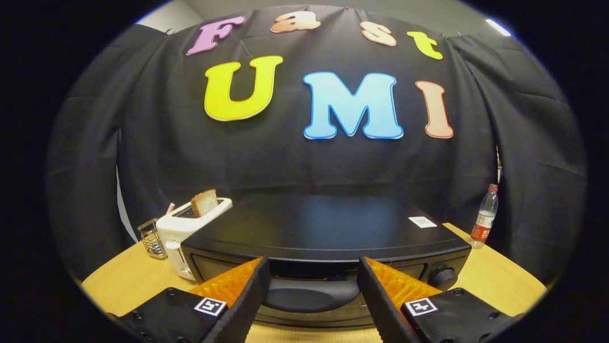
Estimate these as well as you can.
The round knob at pixel <443, 277> and the white slot toaster at pixel <188, 228>: which is further from the camera?
=> The farther one is the white slot toaster.
Which is at a greater distance from the camera, the spot at <257, 69> or the black toaster oven at pixel <324, 228>?
=> The more distant is the spot at <257, 69>.
What's the depth to the spot at <246, 97>? No need to be exact.
=> Maybe 58 cm.
Estimate how far from the lens the spot at <229, 74> is. No need to be exact.
=> Close to 57 cm.
i need the depth for the spot at <277, 174>
No need to be exact.
=> Close to 60 cm.
How far into the scene is the spot at <390, 177>, counting from the camera? No need to be exact.
=> Looks like 59 cm.
